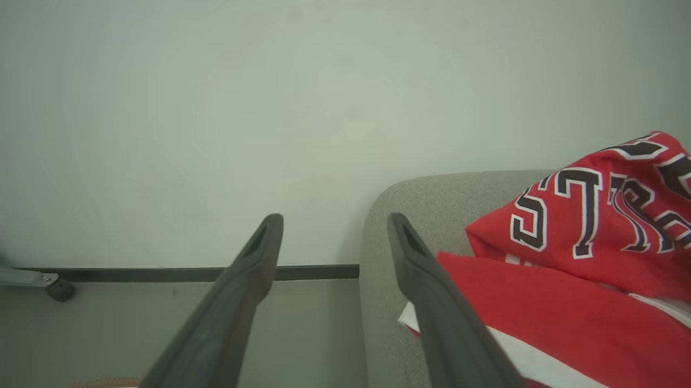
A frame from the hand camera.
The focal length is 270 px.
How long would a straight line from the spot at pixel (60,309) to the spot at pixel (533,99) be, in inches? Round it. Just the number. 45
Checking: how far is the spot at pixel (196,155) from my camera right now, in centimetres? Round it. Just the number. 51
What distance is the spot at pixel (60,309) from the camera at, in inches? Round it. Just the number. 25
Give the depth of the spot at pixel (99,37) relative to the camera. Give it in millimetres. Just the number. 399
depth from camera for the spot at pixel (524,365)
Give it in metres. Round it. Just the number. 0.15
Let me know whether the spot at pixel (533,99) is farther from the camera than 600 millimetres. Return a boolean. False
